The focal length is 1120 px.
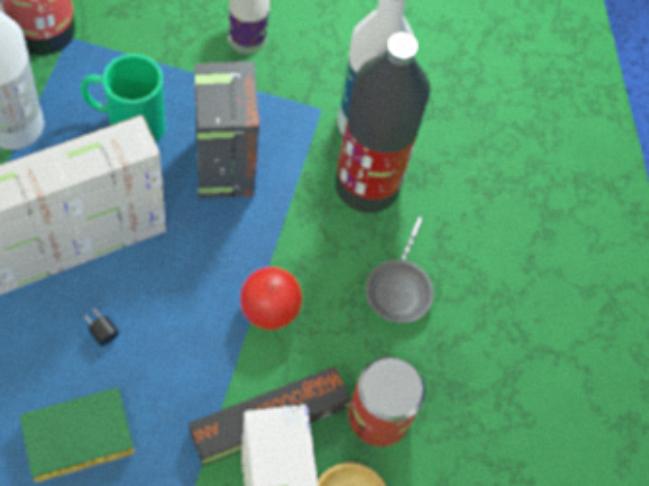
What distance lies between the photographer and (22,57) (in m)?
1.31

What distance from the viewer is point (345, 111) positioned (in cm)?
146.2

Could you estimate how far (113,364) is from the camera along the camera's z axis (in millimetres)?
1340

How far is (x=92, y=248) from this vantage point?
1.37 m

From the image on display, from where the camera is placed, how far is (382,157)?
1.33 metres

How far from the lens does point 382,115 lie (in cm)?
125.1

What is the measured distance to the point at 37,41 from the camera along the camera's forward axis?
1490 mm

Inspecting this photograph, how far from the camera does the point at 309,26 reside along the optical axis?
1583 millimetres

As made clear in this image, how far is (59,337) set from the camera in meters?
1.35
